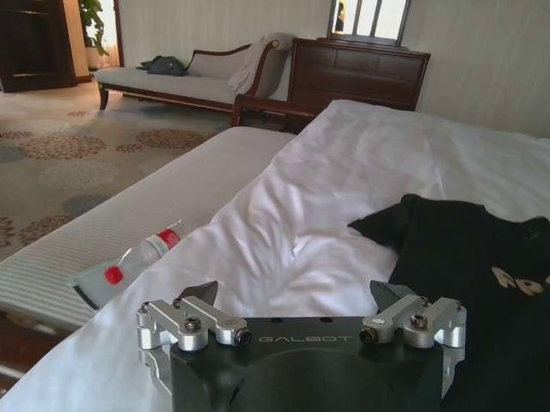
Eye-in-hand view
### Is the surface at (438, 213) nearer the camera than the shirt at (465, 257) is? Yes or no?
no

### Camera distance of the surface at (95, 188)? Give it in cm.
194.0 cm

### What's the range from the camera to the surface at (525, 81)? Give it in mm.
3006 mm

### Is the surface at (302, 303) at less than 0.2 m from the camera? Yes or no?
no

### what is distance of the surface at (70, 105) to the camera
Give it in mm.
3481 mm

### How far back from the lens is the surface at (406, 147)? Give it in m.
1.020 m

